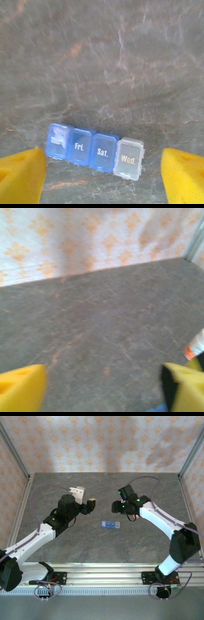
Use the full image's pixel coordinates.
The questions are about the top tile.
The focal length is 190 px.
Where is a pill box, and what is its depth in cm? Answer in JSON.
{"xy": [95, 150], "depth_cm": 21.3}
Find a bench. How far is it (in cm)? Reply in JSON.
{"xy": [115, 44], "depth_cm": 23.5}
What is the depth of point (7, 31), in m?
0.28
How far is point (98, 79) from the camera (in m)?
0.24
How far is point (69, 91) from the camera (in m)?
0.25
